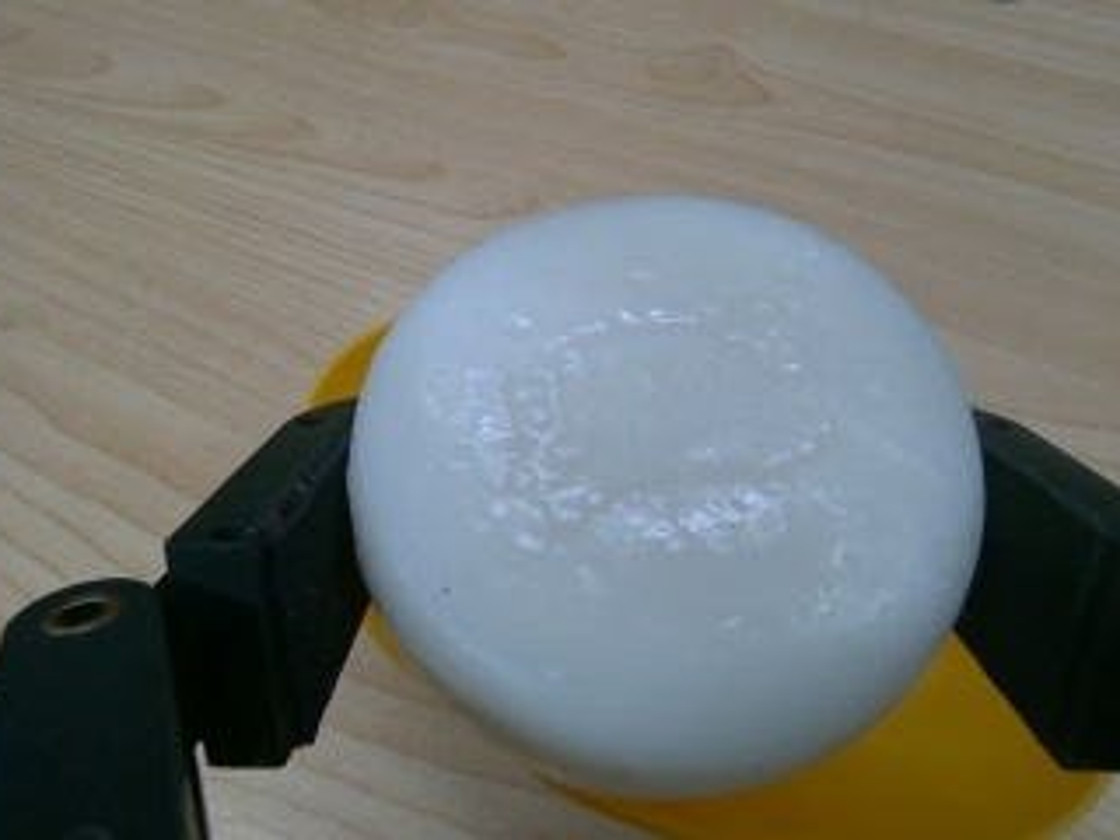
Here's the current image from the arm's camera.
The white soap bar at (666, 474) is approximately 6 centimetres in width.
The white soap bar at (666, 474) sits 7 centimetres from the camera.
